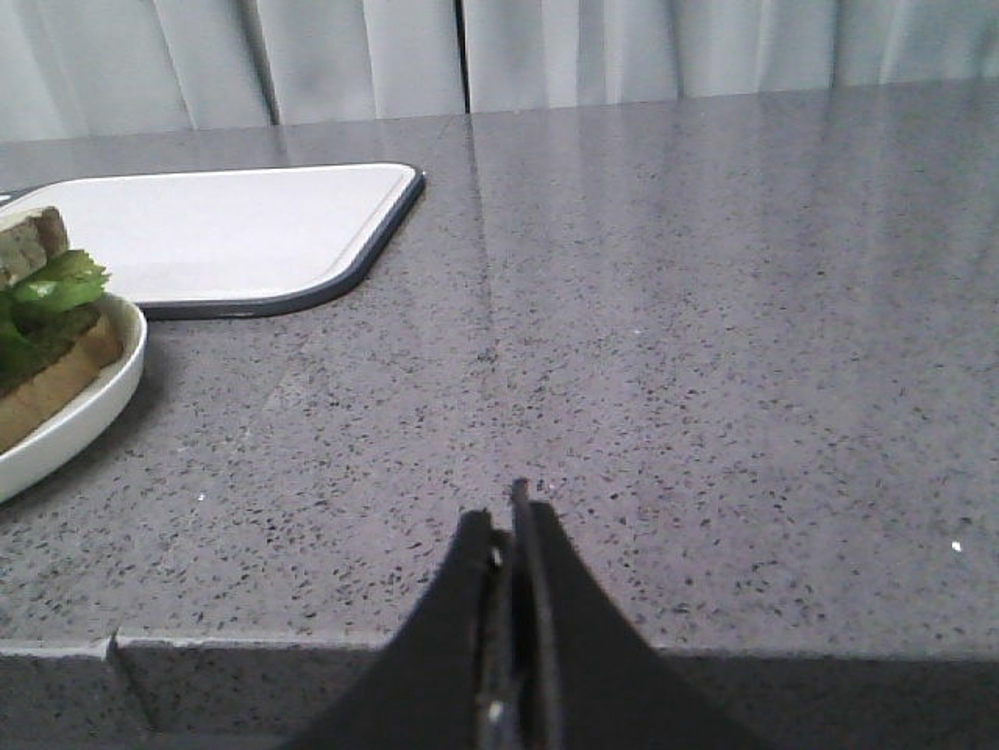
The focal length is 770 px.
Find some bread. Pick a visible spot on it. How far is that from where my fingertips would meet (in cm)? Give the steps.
Where the fingertips would meet: at (514, 568), depth ~ 11.7 cm
Bread: at (39, 397), depth ~ 29.6 cm
Forward = object depth - fingertip depth = 29.6 - 11.7 = 17.9 cm
Right of the fingertips ~ -17.6 cm
Down from the fingertips ~ -1.6 cm
Total distance = sqrt(forward**2 + right**2 + down**2) = sqrt(17.9**2 + (-17.6)**2 + (-1.6)**2) = 25.2 cm
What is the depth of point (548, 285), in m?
0.378
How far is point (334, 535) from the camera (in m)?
0.233
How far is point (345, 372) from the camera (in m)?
0.319
